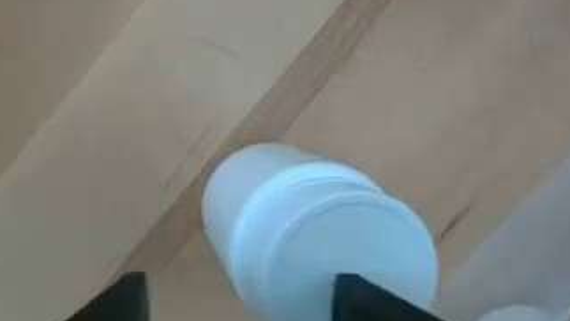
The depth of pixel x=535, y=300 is two hundred ten millimetres.
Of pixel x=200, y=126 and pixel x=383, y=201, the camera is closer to pixel x=383, y=201.
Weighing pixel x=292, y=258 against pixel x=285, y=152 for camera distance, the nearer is pixel x=292, y=258.
